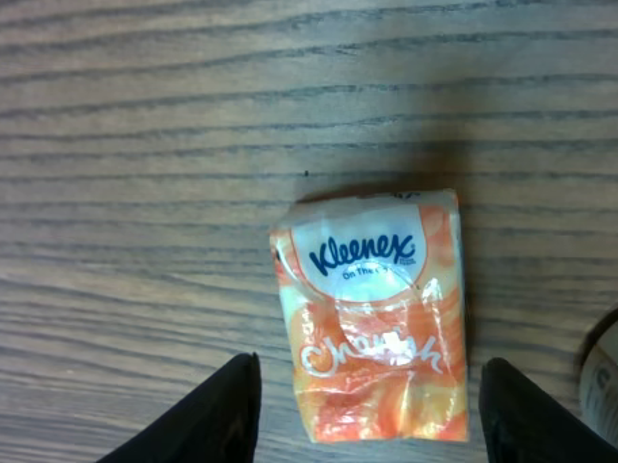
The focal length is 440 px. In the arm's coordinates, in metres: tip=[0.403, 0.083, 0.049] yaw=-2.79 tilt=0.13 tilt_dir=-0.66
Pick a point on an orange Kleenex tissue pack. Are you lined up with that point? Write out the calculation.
Orange Kleenex tissue pack: pixel (367, 251)
Spot straight below the gripper: (381, 315)
Error right in the image ≈ -0.003 m
Error up in the image ≈ 0.018 m
Image right, in the arm's axes = (cos(yaw), sin(yaw)) = (cos(-2.79), sin(-2.79)) = (-0.939, -0.344)
Image up, in the arm's axes = (-sin(yaw), cos(yaw)) = (0.344, -0.939)
Move = error right × image right + error up × image up = -0.003 × (-0.939, -0.344) + 0.018 × (0.344, -0.939) = (0.009, -0.016) m
New position = tip + move = (0.403, 0.083) + (0.009, -0.016) = (0.412, 0.067) m
Distance to move = √(0.009² + (-0.016)²) = 0.018 m
Lined up (within 0.02 m)? 0.018 < 0.02, so yes
